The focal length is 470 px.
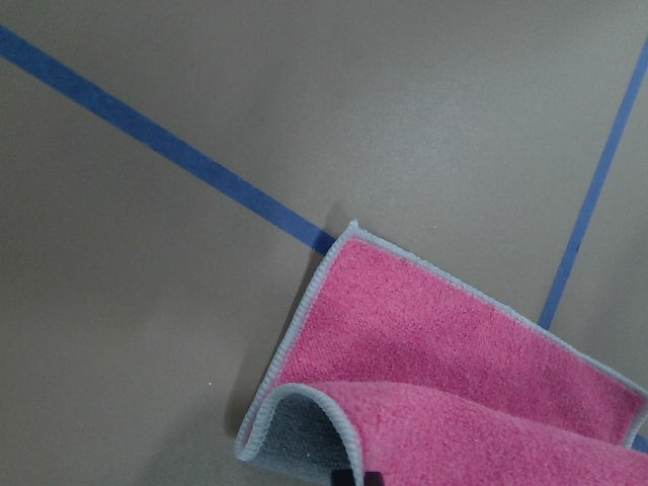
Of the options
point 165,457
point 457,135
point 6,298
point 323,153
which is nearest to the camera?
point 6,298

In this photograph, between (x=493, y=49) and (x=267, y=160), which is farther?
(x=493, y=49)

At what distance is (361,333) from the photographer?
0.735 ft

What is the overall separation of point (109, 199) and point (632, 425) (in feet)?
1.104

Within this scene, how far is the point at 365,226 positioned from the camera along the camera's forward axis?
232mm

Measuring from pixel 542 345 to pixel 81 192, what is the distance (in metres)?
0.252

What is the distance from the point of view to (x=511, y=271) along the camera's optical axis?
26.8cm

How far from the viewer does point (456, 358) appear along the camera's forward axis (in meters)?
0.249

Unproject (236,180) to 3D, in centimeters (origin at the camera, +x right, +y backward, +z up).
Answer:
(-3.9, -20.7, 2.8)

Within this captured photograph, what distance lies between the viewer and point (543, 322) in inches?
10.92

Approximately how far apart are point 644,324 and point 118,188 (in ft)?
1.085

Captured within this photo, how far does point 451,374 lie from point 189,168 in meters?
0.167

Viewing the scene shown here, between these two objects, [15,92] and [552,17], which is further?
[552,17]

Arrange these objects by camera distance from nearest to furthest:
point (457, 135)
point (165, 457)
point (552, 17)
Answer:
point (165, 457), point (457, 135), point (552, 17)

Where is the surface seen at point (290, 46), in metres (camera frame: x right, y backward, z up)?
(-0.016, -0.217, 0.092)

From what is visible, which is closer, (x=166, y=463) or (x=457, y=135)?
(x=166, y=463)

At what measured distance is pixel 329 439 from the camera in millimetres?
204

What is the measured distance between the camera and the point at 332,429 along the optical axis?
202 mm

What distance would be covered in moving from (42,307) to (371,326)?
0.139 m

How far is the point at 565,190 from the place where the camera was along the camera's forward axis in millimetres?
285

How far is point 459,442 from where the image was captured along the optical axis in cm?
19.5

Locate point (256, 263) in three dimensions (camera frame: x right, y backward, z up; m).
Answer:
(-0.030, -0.211, -0.008)

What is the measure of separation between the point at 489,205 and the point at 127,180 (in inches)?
7.34
